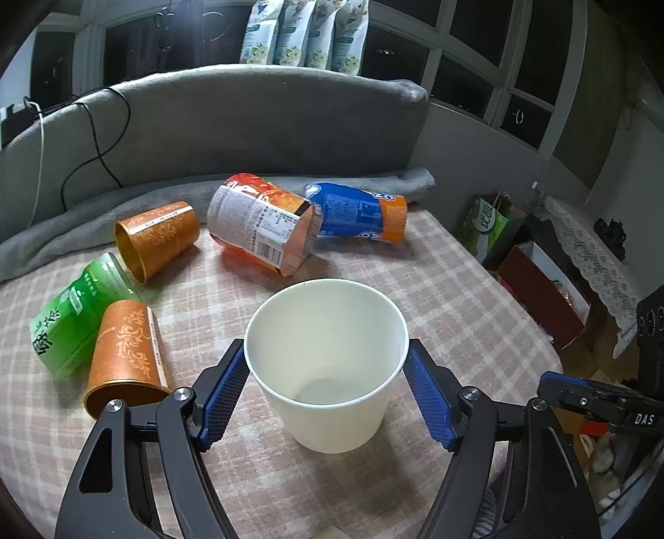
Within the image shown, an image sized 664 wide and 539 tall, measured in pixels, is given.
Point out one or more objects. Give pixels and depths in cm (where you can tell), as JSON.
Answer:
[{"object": "white paper cup", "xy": [328, 365], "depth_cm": 16.4}, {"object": "orange-labelled container", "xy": [262, 224], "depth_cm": 21.1}, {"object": "green bottle", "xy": [73, 315]}]

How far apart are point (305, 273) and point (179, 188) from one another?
19.3 centimetres

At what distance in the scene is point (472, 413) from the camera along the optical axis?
6.1 centimetres

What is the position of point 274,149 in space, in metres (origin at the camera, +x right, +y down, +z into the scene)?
(-0.073, -0.176, 0.317)

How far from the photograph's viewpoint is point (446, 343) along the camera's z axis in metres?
0.228

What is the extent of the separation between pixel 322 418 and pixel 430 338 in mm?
171

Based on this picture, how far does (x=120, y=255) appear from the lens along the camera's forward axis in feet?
0.695

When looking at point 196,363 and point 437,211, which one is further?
point 437,211

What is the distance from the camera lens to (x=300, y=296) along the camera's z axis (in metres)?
0.136

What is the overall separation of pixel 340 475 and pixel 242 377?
108 mm

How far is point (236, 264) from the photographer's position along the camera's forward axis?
0.261 m

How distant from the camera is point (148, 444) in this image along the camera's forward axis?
0.395ft

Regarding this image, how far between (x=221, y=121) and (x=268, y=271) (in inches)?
7.91

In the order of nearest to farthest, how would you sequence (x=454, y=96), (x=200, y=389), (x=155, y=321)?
(x=200, y=389), (x=155, y=321), (x=454, y=96)

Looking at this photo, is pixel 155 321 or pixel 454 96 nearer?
pixel 155 321

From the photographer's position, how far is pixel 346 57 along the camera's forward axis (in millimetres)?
377

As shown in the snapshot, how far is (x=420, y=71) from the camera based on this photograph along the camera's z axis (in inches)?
37.59

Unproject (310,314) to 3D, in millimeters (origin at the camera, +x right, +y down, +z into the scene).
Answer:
(-10, 22, 143)
